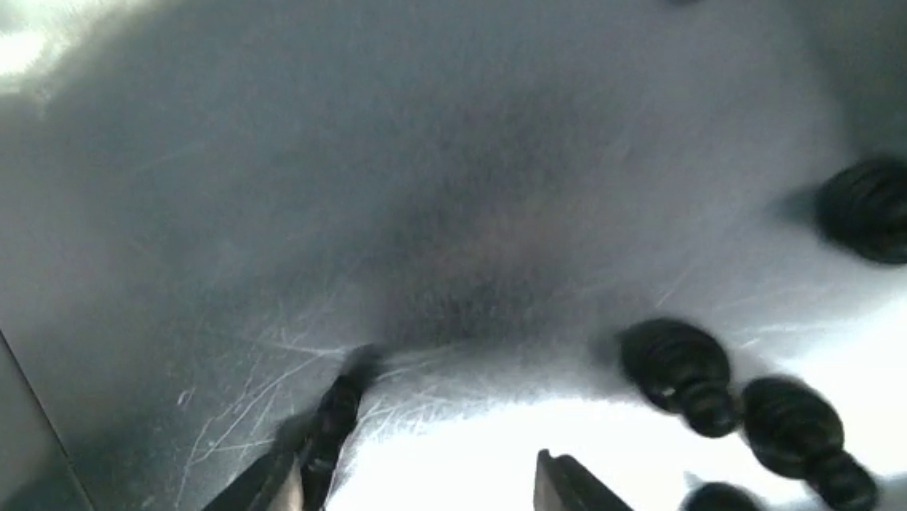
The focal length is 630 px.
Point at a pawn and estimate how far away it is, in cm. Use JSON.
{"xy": [794, 430], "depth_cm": 10.2}
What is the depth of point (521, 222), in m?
0.11
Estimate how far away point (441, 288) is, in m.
0.11
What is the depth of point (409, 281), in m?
0.12
